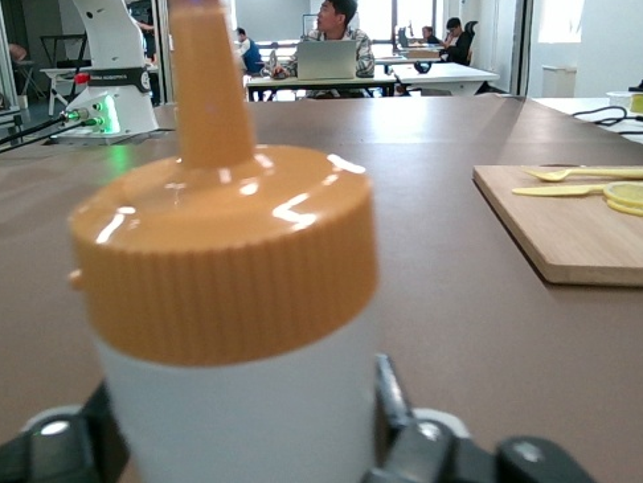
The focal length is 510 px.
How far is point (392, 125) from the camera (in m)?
1.147
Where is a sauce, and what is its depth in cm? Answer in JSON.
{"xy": [230, 267], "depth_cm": 8.0}
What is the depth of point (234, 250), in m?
0.080
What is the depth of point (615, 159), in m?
0.769
